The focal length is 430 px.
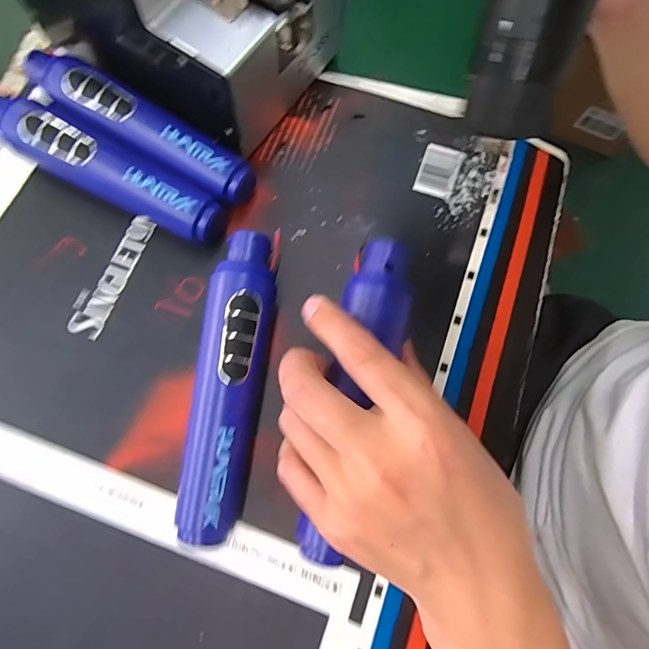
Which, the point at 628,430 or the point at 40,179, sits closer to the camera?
the point at 40,179

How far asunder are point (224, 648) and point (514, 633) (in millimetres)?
195

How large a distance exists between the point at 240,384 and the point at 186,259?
0.344 ft

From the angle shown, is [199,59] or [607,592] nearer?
[199,59]

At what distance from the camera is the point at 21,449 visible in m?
0.249

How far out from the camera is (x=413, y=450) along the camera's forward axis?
172 millimetres

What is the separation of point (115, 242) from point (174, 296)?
58mm

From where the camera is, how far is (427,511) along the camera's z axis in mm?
178

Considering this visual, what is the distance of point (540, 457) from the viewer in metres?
0.383

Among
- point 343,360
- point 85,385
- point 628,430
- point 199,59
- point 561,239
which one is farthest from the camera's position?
point 561,239

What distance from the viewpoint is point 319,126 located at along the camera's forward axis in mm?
311

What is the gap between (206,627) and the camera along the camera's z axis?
29.3 cm

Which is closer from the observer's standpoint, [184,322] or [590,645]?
[184,322]

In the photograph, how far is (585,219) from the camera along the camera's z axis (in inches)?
34.34

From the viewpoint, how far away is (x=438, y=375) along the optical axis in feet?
0.874

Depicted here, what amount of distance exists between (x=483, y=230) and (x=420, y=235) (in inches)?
1.70

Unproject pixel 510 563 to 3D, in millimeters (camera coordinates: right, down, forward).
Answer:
(82, 105, 191)

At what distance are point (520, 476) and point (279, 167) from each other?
33.8 centimetres

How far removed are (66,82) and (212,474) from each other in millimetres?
265

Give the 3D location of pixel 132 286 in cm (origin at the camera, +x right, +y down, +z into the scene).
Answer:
(-12.7, -2.6, 27.9)

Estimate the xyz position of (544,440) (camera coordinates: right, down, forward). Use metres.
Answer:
(0.196, 0.103, 0.386)

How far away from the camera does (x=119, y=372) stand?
26.7 centimetres

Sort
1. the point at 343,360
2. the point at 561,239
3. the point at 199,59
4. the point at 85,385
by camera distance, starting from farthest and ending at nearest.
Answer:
1. the point at 561,239
2. the point at 85,385
3. the point at 199,59
4. the point at 343,360
